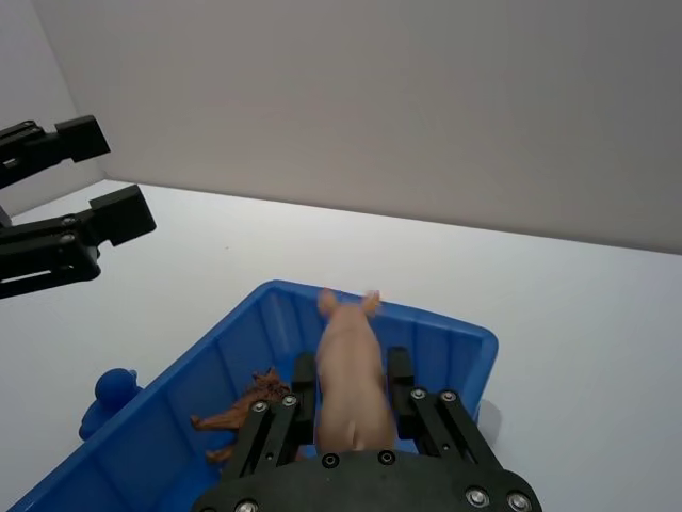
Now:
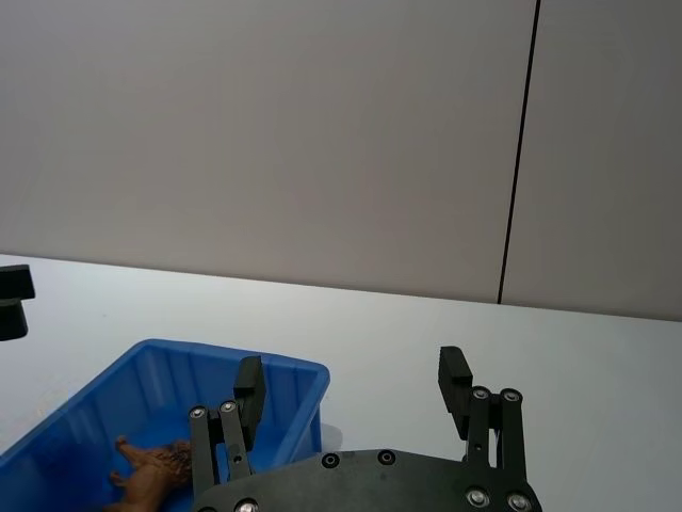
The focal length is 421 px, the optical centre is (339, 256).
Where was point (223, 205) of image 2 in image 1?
[348, 128]
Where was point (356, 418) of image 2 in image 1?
[517, 394]
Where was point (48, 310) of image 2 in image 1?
[176, 240]
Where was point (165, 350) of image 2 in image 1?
[291, 294]
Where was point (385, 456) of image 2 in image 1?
on the gripper
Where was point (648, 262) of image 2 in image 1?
out of view
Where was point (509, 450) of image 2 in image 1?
on the gripper
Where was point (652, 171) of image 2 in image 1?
out of view
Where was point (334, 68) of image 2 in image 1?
out of view
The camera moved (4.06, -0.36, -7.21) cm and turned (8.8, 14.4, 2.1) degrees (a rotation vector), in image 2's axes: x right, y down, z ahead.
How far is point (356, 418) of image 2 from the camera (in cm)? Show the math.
Same point in image 1: (517, 394)
Lens distortion: small
With the camera's turn undone = (517, 394) rotated by (-8.8, -14.4, -2.1) degrees = (415, 452)
Shift in x = 415 - 356 = 59 px
Pixels from centre = 415 - 339 = 76 px
Depth = (focal length · move right - pixels from centre · move ahead) / shift = (421 · 4.06 - 76 · (-7.21)) / 59 = (1709.26 - (-547.96)) / 59 = 2257.22 / 59 = 38.3 cm
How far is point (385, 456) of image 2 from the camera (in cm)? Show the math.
Same point in image 1: it moves with the camera, so can't triangulate
Depth by eye ≈ 11.7 cm
